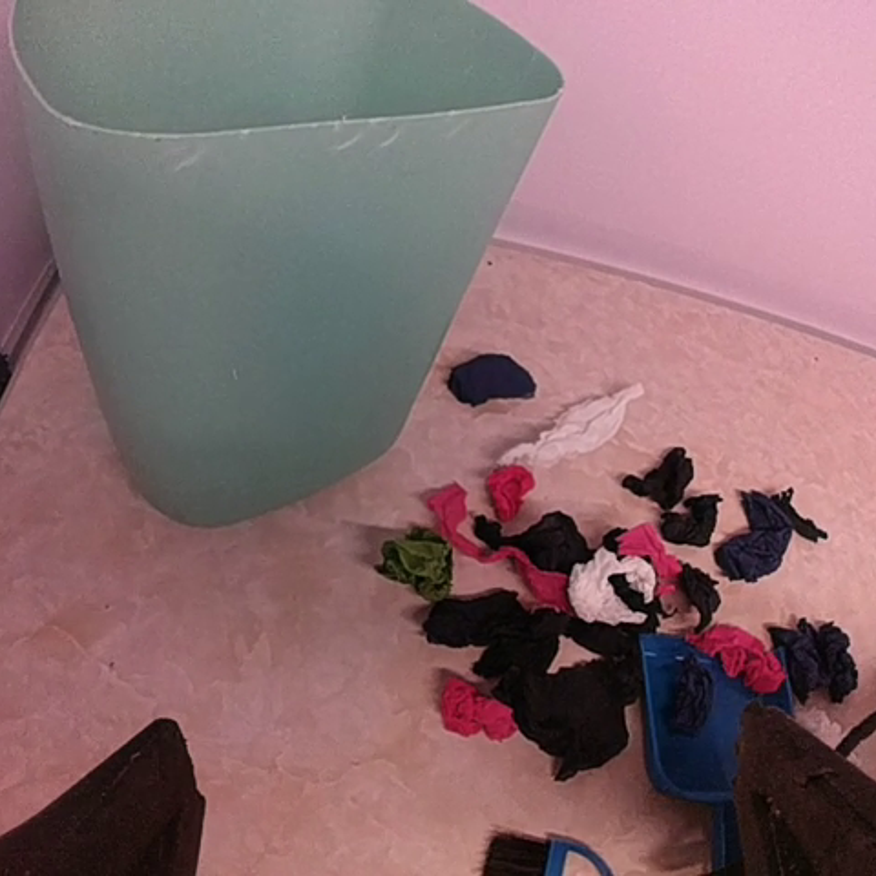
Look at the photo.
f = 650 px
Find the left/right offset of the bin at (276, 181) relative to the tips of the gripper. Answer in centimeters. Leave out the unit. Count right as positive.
-5.2

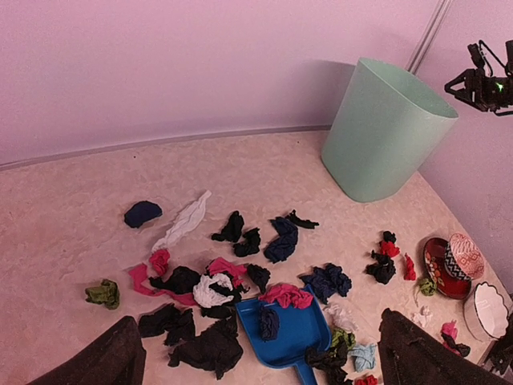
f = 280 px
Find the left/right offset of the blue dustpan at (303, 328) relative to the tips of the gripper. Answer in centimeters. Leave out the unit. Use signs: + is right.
6.7

